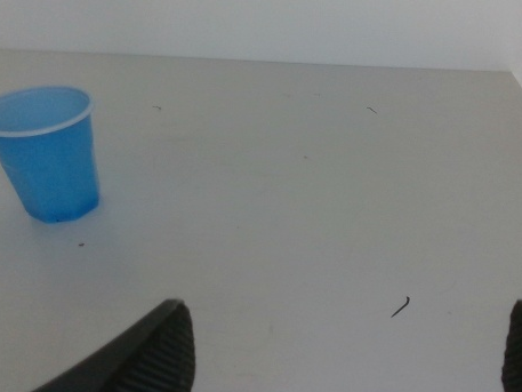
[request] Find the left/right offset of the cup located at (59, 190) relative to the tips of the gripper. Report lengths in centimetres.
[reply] Left 18.9 cm
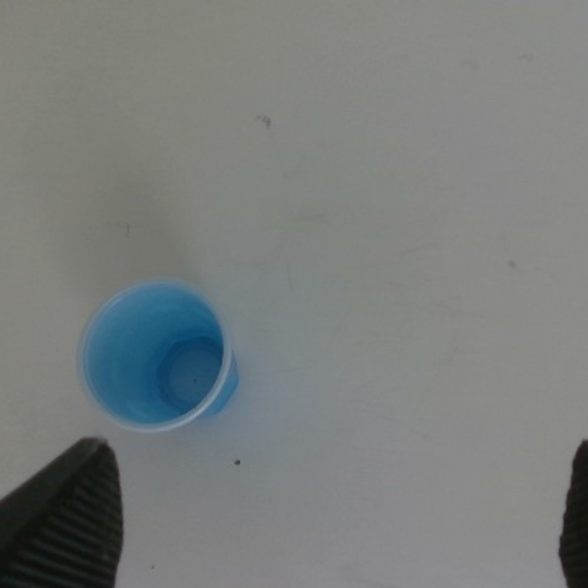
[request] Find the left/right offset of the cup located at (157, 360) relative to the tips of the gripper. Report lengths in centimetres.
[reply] Left 8.8 cm
